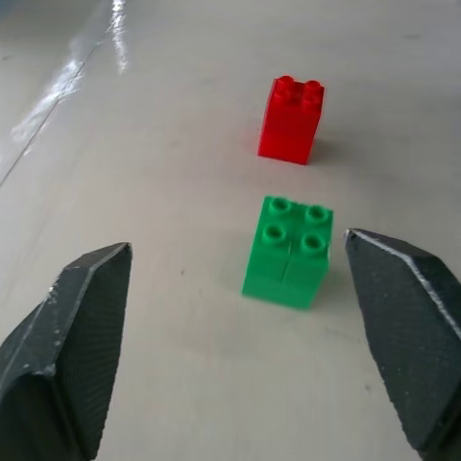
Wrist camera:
In the real world, the longest dimension of the green cube at (290,251) is about 1.9 in.
From the image, the width of the green cube at (290,251) is estimated at 1.2 in.
In the comparison between the green cube at (290,251) and the red cube at (292,120), the closer to the camera is the green cube.
For the red cube at (292,120), the width is 1.2 in.
